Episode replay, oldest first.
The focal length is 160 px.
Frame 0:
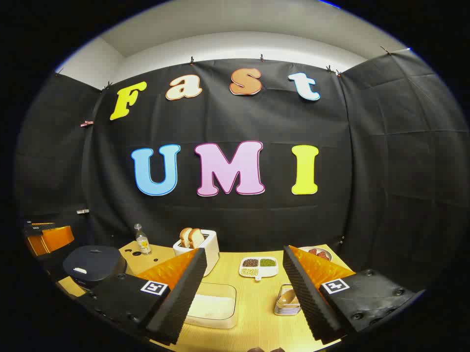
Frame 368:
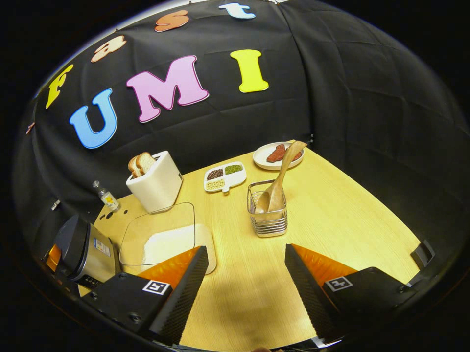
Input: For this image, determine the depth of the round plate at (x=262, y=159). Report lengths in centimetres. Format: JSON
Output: {"answer_cm": 61.5}
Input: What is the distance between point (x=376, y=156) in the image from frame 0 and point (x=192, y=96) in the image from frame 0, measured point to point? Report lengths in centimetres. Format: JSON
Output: {"answer_cm": 118.3}
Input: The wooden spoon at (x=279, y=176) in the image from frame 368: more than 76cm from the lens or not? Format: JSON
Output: {"answer": false}
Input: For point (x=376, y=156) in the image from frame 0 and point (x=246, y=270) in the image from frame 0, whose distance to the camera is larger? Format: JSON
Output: {"answer": "point (x=376, y=156) in the image from frame 0"}
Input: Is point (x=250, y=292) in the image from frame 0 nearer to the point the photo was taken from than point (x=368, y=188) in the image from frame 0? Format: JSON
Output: {"answer": true}
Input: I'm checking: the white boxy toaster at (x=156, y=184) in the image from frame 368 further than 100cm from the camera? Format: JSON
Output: {"answer": false}
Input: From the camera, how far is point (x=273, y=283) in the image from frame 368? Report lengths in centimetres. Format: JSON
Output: {"answer_cm": 22.1}
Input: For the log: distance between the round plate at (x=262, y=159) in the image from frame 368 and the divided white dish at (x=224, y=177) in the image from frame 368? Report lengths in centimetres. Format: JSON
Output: {"answer_cm": 17.1}
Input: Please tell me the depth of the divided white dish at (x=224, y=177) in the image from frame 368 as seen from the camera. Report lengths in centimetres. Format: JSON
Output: {"answer_cm": 57.5}
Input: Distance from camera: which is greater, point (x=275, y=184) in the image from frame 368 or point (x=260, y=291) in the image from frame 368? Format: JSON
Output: {"answer": "point (x=275, y=184) in the image from frame 368"}
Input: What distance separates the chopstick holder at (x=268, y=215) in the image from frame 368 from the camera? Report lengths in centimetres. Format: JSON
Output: {"answer_cm": 29.2}
